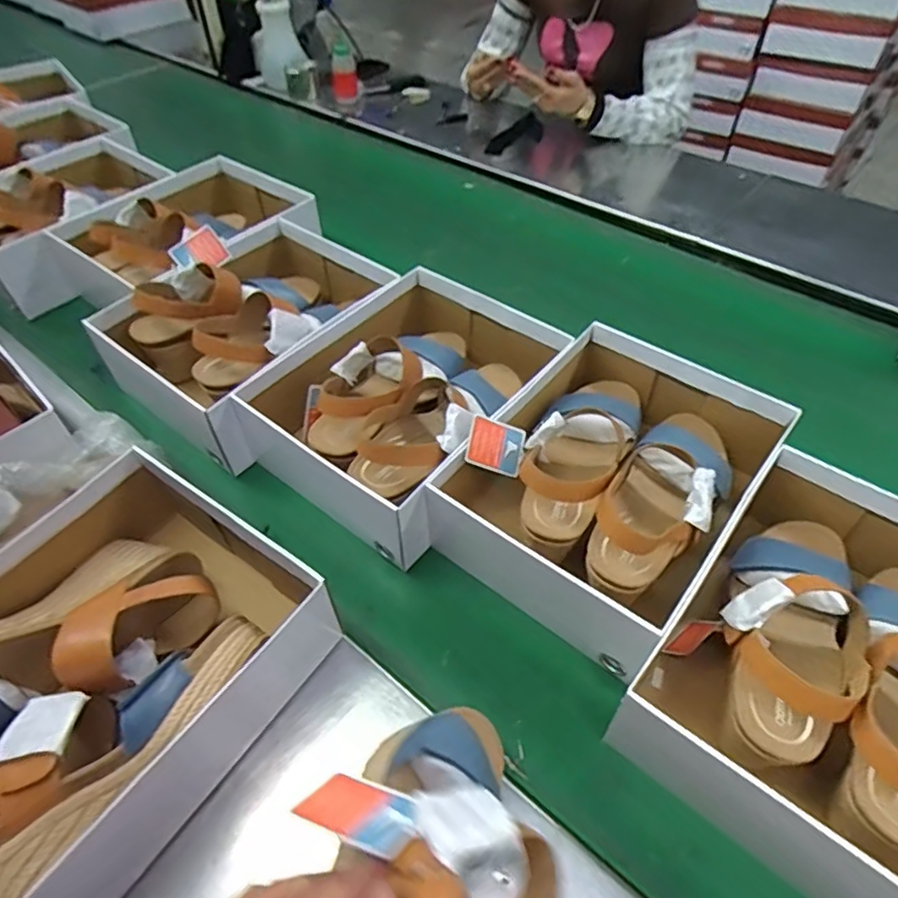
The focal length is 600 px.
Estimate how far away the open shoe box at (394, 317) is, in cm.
68.6
